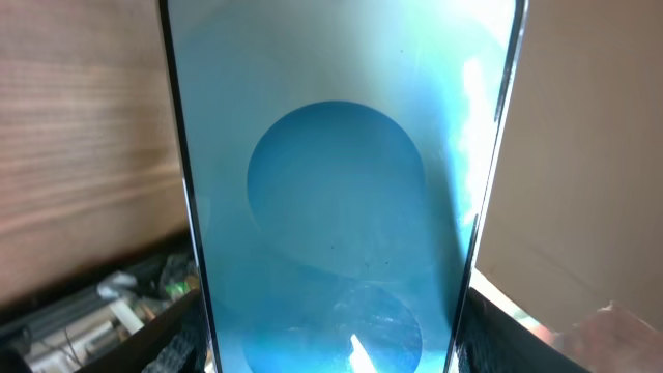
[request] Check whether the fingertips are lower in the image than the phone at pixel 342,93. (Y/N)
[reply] Y
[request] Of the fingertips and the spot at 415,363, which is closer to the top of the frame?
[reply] the fingertips
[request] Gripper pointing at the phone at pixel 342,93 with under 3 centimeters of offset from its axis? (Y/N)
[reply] N
